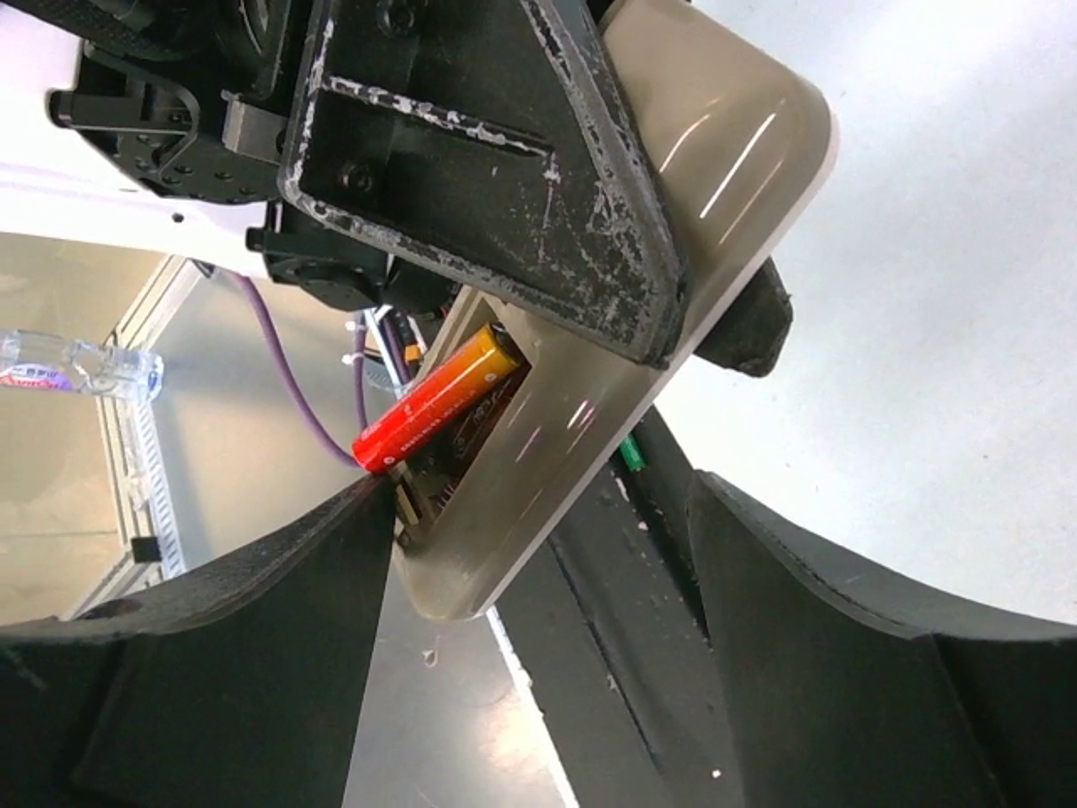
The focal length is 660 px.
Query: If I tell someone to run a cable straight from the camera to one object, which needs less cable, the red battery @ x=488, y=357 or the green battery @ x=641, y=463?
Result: The red battery.
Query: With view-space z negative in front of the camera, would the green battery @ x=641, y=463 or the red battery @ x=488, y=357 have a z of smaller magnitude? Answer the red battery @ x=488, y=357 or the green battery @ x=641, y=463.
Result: The red battery.
